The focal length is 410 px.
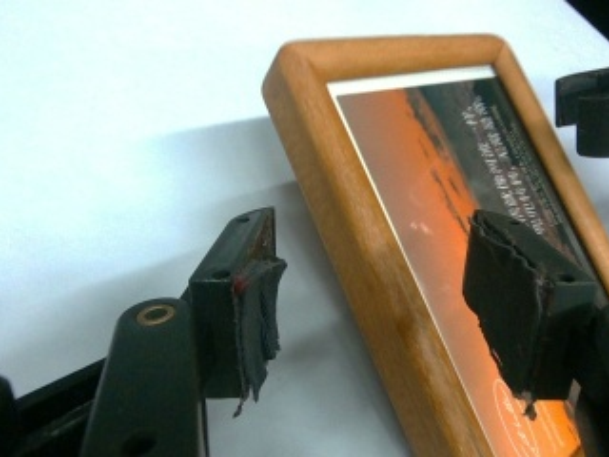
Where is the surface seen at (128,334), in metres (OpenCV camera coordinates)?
(-0.027, 0.017, 0.067)

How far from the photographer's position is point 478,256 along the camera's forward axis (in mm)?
92

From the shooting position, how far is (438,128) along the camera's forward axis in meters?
0.150

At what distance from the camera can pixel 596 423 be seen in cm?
6.4

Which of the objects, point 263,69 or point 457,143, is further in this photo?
point 263,69

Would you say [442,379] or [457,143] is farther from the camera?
[457,143]

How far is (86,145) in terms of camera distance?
0.160 metres

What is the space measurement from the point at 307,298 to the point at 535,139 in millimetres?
119

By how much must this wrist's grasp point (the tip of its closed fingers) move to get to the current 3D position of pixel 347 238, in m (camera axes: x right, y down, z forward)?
(-0.006, 0.001, 0.010)

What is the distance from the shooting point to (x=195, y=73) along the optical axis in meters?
0.198

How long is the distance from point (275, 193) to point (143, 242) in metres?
0.055

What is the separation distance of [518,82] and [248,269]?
0.157 m

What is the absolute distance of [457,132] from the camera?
0.154 m

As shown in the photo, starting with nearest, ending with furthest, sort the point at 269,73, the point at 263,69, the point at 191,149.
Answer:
the point at 269,73
the point at 191,149
the point at 263,69

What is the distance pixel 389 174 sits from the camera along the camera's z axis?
134 millimetres

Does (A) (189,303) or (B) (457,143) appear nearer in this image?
(A) (189,303)

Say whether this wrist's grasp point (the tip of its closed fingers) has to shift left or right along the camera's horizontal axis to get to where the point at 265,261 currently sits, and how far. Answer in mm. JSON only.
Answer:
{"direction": "left", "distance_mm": 27}

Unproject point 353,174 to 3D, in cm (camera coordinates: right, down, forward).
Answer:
(1.5, -1.6, 12.2)

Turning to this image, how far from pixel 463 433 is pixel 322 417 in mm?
45

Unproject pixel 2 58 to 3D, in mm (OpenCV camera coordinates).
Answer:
(-118, -67, 171)

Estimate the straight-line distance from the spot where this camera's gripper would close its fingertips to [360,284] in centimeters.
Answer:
1.7

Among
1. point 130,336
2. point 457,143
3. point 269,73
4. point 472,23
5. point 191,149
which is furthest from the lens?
point 472,23

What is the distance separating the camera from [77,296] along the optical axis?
132 mm

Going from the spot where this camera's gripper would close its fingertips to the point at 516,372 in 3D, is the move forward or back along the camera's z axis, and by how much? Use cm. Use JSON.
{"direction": "back", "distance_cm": 3.2}

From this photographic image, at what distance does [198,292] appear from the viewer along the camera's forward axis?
0.074 metres

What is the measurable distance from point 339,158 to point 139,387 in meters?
0.084

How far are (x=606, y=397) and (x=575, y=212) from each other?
12.5 centimetres
